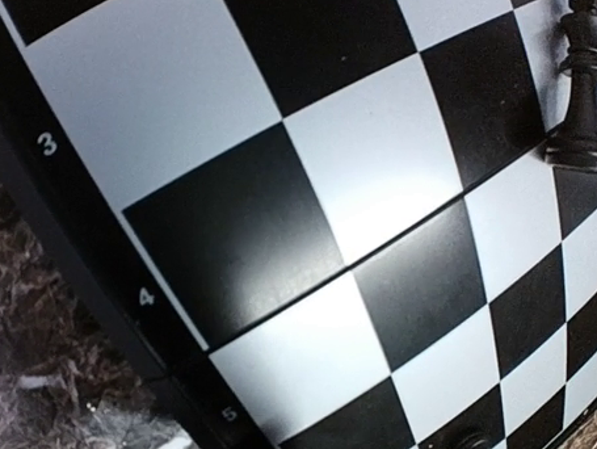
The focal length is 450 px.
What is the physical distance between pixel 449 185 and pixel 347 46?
0.121 feet

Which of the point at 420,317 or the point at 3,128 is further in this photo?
the point at 420,317

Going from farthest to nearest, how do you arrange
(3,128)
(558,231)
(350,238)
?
(558,231) > (350,238) > (3,128)

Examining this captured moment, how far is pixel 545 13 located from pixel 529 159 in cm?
3.7

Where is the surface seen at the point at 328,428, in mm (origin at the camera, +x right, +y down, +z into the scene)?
(8, 49, 101)

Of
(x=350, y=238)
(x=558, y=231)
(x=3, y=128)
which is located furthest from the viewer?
(x=558, y=231)

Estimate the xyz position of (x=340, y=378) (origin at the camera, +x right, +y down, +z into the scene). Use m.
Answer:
(0.010, 0.034, 0.097)

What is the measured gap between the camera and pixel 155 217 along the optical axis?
0.073 metres

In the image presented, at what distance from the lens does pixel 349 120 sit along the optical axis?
81mm

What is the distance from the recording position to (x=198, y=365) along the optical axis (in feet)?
0.273

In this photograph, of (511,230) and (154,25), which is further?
(511,230)

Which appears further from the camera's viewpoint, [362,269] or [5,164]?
[362,269]

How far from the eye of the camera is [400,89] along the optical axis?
0.083m

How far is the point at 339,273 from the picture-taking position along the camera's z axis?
0.089 metres

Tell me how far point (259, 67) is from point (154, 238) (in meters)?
0.034

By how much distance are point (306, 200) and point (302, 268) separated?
0.013 meters

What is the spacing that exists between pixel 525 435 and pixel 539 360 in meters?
0.036

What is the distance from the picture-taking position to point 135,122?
0.068 meters

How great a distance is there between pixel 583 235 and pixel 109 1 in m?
0.135

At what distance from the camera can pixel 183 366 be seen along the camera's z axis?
8.2cm

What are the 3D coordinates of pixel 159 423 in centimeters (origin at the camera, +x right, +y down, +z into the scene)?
(-3.4, 5.0, 10.2)

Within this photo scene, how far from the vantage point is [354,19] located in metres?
0.076

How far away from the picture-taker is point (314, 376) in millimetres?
94
